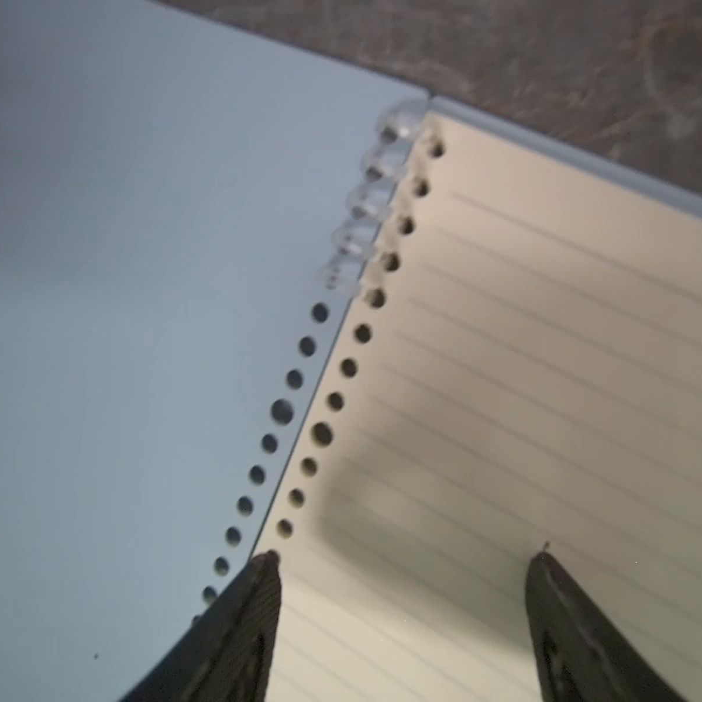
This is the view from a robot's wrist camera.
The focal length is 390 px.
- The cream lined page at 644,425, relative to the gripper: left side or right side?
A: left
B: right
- B
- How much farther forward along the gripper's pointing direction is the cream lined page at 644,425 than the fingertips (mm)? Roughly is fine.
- 15mm.
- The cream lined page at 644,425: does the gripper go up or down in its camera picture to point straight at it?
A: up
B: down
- A
